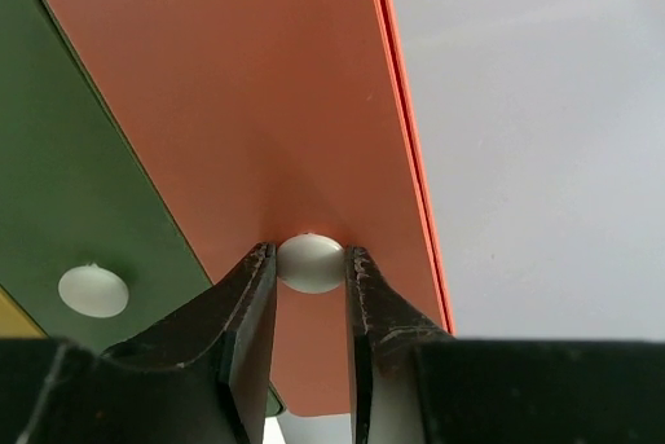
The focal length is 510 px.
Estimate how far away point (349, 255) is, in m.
0.133
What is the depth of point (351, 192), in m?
0.139
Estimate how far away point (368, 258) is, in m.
0.129
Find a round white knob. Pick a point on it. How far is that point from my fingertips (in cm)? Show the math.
Where the fingertips would meet: pixel (310, 257), depth ≈ 14.9 cm
Round white knob: pixel (311, 259), depth ≈ 14.6 cm
Ahead = object depth − fingertip depth = 14.6 − 14.9 = -0.3 cm
Right of the fingertips ≈ 0.0 cm
Down from the fingertips ≈ 0.0 cm
Distance = √(ahead² + right² + down²) = √((-0.3)² + 0.0² + 0.0²) = 0.3 cm
